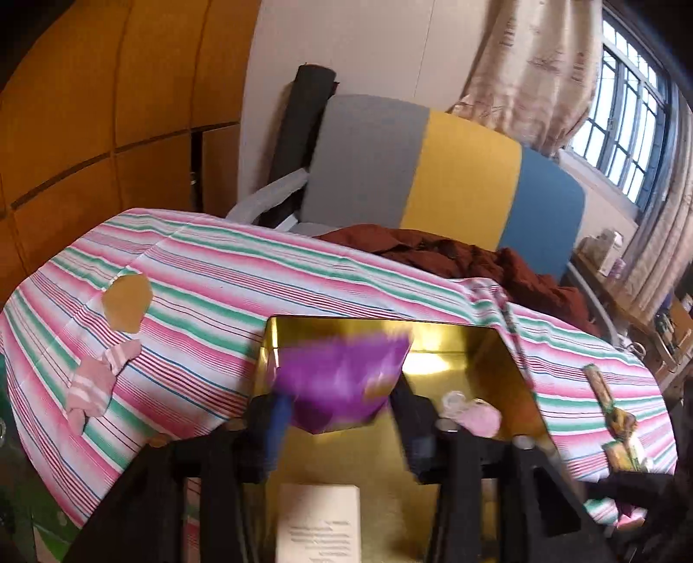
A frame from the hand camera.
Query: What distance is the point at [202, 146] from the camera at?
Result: 83.7 cm
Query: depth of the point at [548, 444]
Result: 17.1 cm
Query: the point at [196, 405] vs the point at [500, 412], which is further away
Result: the point at [500, 412]
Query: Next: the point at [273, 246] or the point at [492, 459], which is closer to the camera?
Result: the point at [492, 459]
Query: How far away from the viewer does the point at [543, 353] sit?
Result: 34.2 cm
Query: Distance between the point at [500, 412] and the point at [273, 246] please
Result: 42.3 cm
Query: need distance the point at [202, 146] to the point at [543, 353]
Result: 124.9 cm
